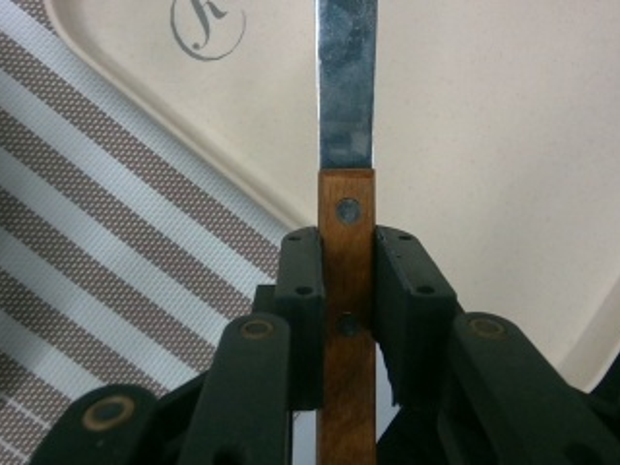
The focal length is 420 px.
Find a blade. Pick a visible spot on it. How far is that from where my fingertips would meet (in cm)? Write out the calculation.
Where the fingertips would meet: pixel (348, 260), depth ~ 11.4 cm
Blade: pixel (347, 80), depth ~ 8.7 cm
Forward = object depth - fingertip depth = 8.7 - 11.4 = -2.7 cm
Right of the fingertips ~ -0.2 cm
Down from the fingertips ~ -3.9 cm
Distance = sqrt(forward**2 + right**2 + down**2) = sqrt((-2.7)**2 + (-0.2)**2 + (-3.9)**2) = 4.7 cm
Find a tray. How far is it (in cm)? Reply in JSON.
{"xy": [524, 146], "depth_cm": 18.3}
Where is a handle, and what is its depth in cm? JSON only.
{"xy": [347, 254], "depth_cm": 9.0}
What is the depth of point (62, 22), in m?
0.15
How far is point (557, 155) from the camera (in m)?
0.18
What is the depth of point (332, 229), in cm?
8.9
